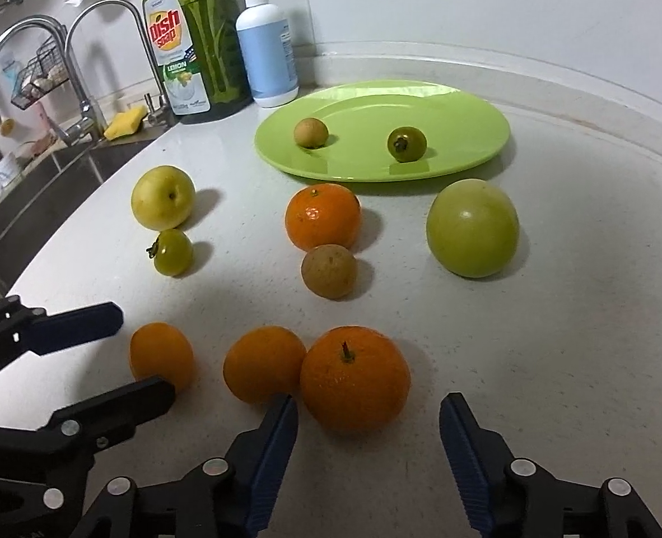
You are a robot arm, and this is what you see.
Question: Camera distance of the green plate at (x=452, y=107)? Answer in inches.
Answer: 11.8 in.

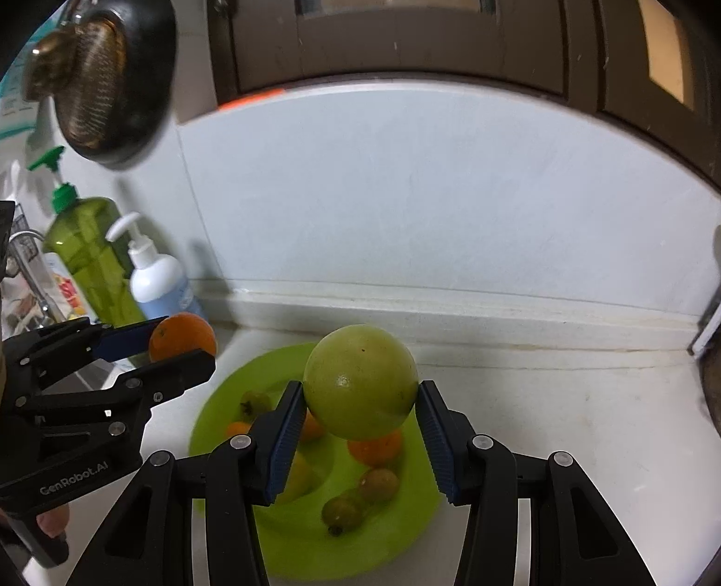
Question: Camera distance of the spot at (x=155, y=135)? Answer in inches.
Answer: 7.9 in.

